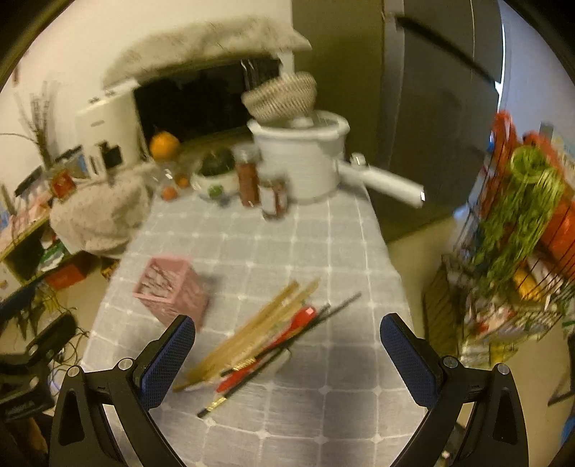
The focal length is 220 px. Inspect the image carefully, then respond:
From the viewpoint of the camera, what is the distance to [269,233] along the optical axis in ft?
1.504

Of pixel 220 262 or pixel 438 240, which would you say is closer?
pixel 220 262

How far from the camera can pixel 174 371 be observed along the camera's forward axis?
0.256 feet

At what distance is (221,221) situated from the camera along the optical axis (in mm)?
488

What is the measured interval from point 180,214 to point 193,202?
0.055 metres

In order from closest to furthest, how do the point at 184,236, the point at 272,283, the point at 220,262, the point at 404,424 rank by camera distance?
the point at 404,424, the point at 272,283, the point at 220,262, the point at 184,236

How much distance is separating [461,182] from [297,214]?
90.8 cm

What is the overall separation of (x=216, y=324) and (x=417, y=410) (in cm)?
32.6

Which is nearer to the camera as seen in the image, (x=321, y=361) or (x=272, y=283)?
(x=321, y=361)

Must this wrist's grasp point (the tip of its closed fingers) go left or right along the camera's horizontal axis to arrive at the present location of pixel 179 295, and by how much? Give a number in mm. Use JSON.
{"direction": "left", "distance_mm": 140}

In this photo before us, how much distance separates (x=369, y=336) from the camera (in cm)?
29.6

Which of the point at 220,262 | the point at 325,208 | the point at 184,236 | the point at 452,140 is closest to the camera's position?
the point at 220,262

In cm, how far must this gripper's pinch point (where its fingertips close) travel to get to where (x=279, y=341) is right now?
19.0

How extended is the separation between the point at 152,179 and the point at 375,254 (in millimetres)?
693

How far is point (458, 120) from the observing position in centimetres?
50.1

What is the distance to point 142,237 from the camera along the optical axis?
1.516 feet

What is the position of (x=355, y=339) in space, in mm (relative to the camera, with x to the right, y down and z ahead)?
(98, 127, 295)

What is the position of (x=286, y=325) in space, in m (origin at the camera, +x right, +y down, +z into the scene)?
(-0.004, 0.109, 0.319)

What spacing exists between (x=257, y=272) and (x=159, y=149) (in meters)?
0.412

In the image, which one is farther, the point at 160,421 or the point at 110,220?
the point at 110,220

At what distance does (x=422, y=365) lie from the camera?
6.3 centimetres

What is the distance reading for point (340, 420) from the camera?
0.706 feet

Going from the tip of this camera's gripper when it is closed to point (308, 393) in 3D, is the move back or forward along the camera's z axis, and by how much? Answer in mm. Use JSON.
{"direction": "forward", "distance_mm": 116}

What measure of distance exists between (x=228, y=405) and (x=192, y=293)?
0.165 metres

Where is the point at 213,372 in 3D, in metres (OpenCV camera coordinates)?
(-0.103, 0.164, 0.259)

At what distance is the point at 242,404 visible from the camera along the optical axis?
236mm

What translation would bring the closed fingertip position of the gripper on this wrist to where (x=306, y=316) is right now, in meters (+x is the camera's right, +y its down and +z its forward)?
(0.025, 0.059, 0.191)
